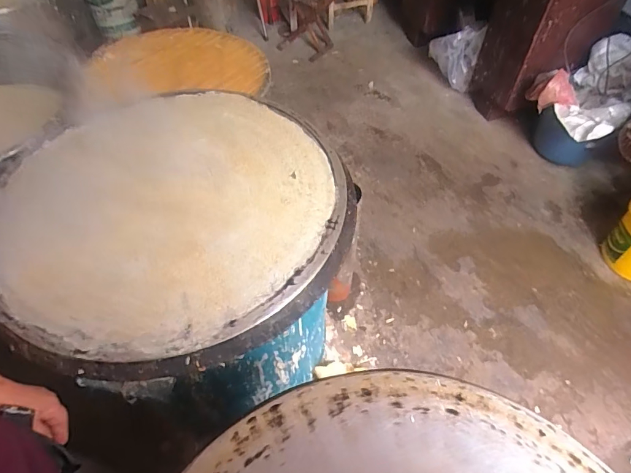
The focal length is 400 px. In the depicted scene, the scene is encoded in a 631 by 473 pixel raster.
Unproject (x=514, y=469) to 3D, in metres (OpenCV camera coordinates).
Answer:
(0.231, 0.269, 0.457)

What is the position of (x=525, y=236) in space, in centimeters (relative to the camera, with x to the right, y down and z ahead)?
(84.0, -0.1, 157.5)

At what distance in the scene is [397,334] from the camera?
4.442 ft

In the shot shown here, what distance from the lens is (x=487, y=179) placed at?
1.73 meters

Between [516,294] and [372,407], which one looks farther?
[516,294]

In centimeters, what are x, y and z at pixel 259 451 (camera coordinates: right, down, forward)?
(-6.5, 25.2, 47.7)

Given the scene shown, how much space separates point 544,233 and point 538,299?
1.054 ft

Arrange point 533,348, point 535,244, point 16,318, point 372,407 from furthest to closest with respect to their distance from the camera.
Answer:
point 535,244 → point 533,348 → point 16,318 → point 372,407

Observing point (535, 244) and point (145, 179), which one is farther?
point (535, 244)

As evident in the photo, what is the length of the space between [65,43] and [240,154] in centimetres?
85.0

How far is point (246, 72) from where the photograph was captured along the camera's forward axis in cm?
134.0

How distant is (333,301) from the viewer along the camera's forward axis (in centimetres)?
141.8

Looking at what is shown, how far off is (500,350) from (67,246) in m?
1.26

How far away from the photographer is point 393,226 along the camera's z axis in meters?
1.62

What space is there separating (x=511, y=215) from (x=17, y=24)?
1.78 m

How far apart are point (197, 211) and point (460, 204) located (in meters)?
1.27

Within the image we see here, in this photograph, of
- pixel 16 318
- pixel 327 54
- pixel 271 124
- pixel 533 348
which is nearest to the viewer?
pixel 16 318

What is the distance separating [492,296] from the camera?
1.43 meters

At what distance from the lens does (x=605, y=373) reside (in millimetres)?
1266

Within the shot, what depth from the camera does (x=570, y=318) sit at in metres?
1.38

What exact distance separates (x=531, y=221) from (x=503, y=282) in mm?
346

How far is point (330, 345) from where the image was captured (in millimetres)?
1305

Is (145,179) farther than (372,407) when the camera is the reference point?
Yes
